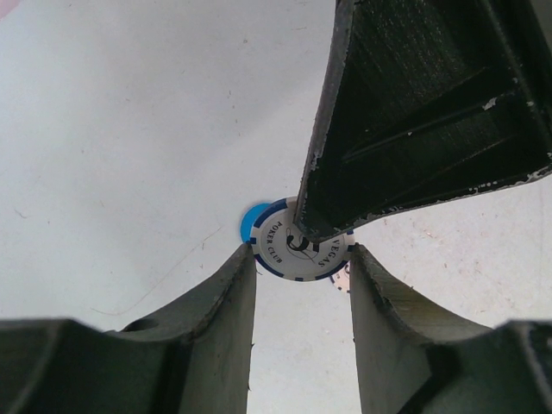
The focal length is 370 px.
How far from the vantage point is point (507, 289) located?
0.941 ft

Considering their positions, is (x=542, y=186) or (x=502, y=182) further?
(x=542, y=186)

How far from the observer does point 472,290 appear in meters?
0.294

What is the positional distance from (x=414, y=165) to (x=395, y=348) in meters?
0.056

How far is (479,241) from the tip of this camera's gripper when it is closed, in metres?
0.219

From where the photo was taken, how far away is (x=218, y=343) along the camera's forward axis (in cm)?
8.0

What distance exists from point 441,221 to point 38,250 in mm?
419

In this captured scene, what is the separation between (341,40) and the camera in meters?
0.091

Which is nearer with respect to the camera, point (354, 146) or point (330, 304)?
point (354, 146)

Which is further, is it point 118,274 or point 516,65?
point 118,274

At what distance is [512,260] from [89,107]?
0.455 meters

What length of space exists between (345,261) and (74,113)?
407 millimetres

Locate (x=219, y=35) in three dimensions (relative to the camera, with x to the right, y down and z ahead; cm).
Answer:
(-5.8, -18.0, 39.5)

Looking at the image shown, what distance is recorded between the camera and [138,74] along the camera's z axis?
418 mm

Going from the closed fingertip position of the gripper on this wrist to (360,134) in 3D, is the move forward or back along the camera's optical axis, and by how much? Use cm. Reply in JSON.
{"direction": "back", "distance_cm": 4.5}

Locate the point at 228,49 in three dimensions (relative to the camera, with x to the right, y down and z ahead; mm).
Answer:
(-48, -163, 390)

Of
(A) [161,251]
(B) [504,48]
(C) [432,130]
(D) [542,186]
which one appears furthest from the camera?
(A) [161,251]

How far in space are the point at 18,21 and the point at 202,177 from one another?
32.3cm

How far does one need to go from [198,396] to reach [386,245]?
0.905 ft

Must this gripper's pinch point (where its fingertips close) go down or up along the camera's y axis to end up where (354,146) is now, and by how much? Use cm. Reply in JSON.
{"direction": "up", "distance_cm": 3.6}

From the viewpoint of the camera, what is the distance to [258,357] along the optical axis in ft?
1.114

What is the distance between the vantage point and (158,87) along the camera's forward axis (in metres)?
0.408

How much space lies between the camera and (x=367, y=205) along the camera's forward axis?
0.118 m

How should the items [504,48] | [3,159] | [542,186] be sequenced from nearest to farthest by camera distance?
[504,48] < [542,186] < [3,159]

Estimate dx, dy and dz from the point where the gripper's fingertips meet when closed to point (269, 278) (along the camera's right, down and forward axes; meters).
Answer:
(-0.017, 0.048, 0.197)

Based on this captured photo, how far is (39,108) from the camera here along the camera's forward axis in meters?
0.451

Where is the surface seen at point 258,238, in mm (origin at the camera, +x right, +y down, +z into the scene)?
(-6, 12, 141)
